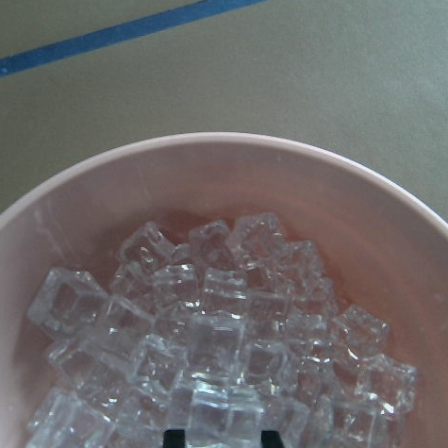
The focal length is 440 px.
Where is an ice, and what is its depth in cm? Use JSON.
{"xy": [67, 304], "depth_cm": 19.0}
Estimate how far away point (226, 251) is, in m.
0.197
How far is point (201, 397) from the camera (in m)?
0.171
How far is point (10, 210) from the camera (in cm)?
13.8
